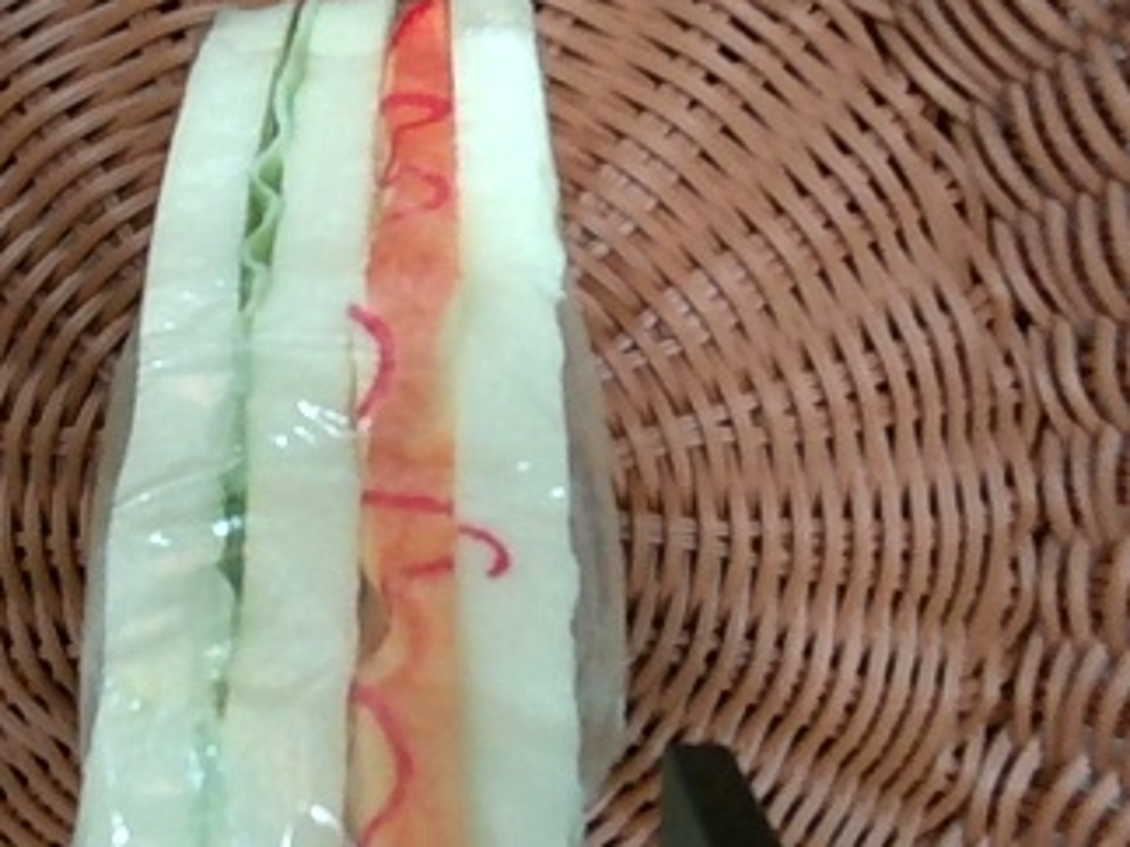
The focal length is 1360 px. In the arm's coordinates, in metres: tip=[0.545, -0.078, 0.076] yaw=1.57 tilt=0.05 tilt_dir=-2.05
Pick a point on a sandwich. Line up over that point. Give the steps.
Sandwich: at (355, 635)
Where the gripper would land: (293, 771)
Gap right in the picture ~ 0.010 m
Gap up in the picture ~ 0.027 m
Picture right, in the arm's axes = (cos(yaw), sin(yaw)) = (cos(1.57), sin(1.57)) = (0.001, 1.000)
Picture up, in the arm's axes = (-sin(yaw), cos(yaw)) = (-1.000, 0.001)
Move = gap right * picture right + gap up * picture up = 0.010 * (0.001, 1.000) + 0.027 * (-1.000, 0.001) = (-0.027, 0.010) m
Goal = tip + move = (0.545, -0.078) + (-0.027, 0.010) = (0.518, -0.068) m
Length of the move = sqrt((-0.027)**2 + 0.010**2) = 0.029 m
Lined up before the move (within 0.02 m)? 0.029 >= 0.02, so no
